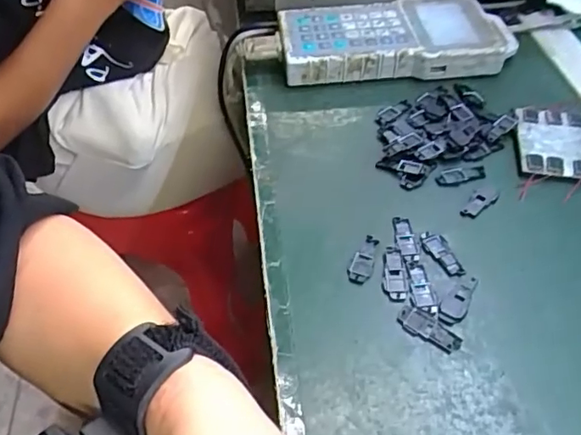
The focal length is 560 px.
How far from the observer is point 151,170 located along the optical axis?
0.680 meters

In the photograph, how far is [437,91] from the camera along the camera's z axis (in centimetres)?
50.7

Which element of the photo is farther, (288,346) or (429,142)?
(429,142)

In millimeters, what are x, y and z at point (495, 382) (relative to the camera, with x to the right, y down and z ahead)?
(120, 96, 331)

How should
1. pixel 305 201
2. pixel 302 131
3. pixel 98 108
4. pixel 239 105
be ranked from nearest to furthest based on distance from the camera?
pixel 305 201 → pixel 302 131 → pixel 239 105 → pixel 98 108

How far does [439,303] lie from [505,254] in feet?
0.214

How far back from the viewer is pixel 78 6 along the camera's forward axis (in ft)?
1.895

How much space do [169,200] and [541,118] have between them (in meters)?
0.488

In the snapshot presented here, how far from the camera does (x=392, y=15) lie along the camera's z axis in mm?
541

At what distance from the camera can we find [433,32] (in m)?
0.522

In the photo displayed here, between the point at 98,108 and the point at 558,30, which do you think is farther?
the point at 98,108

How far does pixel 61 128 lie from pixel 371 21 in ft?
1.257

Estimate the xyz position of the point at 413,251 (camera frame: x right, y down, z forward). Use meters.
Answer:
(0.086, 0.024, 0.393)

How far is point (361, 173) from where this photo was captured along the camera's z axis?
44.5cm

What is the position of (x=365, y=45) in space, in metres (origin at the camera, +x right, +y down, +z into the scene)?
(0.070, -0.159, 0.516)

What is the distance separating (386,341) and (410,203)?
0.391ft

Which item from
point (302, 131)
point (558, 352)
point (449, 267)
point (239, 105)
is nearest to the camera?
point (558, 352)

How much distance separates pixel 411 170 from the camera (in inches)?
17.33

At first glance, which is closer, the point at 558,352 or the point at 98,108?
the point at 558,352

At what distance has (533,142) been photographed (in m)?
0.455

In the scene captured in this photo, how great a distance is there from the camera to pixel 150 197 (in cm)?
75.2

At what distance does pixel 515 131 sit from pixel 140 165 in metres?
0.419

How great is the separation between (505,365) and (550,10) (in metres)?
0.419
